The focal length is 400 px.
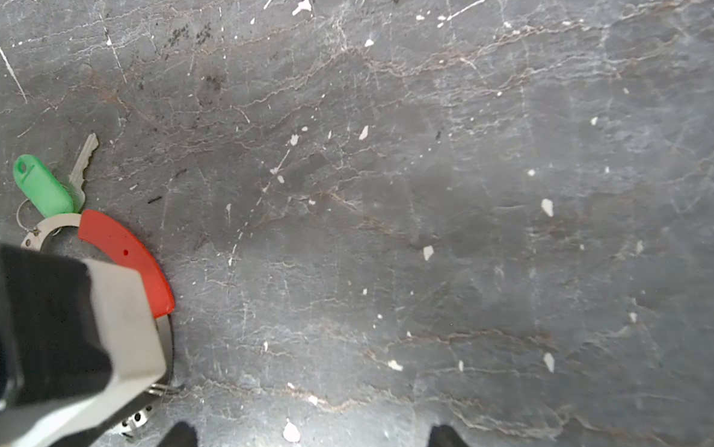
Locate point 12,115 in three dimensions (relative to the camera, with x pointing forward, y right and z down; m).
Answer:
(0.262, -0.247, -0.072)

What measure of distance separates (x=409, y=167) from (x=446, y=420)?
0.332 feet

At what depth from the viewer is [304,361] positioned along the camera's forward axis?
18.8cm

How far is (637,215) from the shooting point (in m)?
0.169

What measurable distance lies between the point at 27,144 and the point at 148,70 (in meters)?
0.104

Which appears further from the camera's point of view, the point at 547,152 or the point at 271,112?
the point at 271,112

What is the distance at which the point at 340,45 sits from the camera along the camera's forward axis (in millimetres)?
210

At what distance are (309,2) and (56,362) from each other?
203 millimetres

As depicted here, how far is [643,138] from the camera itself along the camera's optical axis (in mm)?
173

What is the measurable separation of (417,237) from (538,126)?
6.8 centimetres

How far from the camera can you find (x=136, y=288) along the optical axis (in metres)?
0.101

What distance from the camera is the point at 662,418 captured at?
157 millimetres

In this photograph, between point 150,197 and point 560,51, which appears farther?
point 150,197

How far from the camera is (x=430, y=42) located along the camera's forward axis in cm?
19.9

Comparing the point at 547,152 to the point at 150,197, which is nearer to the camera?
the point at 547,152

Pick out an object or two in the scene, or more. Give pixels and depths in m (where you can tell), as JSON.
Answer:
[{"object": "keyring", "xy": [129, 256]}, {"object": "green-tagged key", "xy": [45, 187], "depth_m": 0.225}]

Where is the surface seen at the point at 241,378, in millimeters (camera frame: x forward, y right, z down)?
(193, -57, 70)

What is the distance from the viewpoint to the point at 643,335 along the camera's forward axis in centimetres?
16.2
